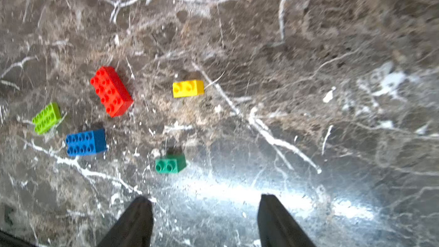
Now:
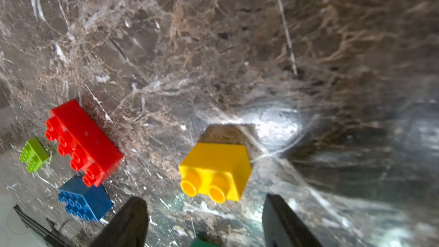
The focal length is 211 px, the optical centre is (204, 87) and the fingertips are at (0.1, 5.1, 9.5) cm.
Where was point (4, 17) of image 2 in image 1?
[85, 19]
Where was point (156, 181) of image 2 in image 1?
[150, 115]
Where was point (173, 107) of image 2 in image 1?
[173, 65]
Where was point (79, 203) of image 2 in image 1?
[86, 140]
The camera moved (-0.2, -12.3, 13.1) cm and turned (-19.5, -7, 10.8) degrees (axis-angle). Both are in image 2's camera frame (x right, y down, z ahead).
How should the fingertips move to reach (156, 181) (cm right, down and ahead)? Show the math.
In image 1: (150, 115)
Lens distortion: small
Corrected for the turn = (150, 115) rotated by (19.5, 7, -10.8) degrees = (176, 50)
Parallax in y = 50 - 181 = -131 px
Pixels from centre = 50 - 87 = -37 px
Depth = (focal length * move down - pixels from centre * move ahead) / parallax = (211 * (-12.3) - (-37) * 13.1) / (-131) = (-2595.3 - (-484.7)) / (-131) = -2110.6 / (-131) = 16.1 cm
Right of the camera ~ -3.7 cm
Down from the camera ~ 6.8 cm
From the fingertips = (right, down, depth) - fingertips = (-3.7, 6.8, 16.1) - (0.1, 5.1, 9.5) = (-3.8, 1.7, 6.6) cm
Between the fingers? no
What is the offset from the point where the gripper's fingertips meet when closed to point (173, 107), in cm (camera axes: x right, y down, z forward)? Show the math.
In image 1: (173, 65)
Lens distortion: small
Corrected for the turn = (173, 65) rotated by (19.5, 7, -10.8) degrees = (186, -8)
Parallax in y = -8 - 107 = -115 px
Pixels from centre = -8 - 87 = -95 px
Depth = (focal length * move down - pixels from centre * move ahead) / parallax = (211 * (-12.3) - (-95) * 13.1) / (-115) = (-2595.3 - (-1244.5)) / (-115) = -1350.8 / (-115) = 11.7 cm
Right of the camera = (x - centre x) * depth / focal length = (173 - 204) * 11.7 / 211 = -1.7 cm
Down from the camera = (y - centre y) * depth / focal length = (107 - 87) * 11.7 / 211 = 1.1 cm
From the fingertips = (right, down, depth) - fingertips = (-1.7, 1.1, 11.7) - (0.1, 5.1, 9.5) = (-1.8, -4.0, 2.2) cm
Between the fingers? no
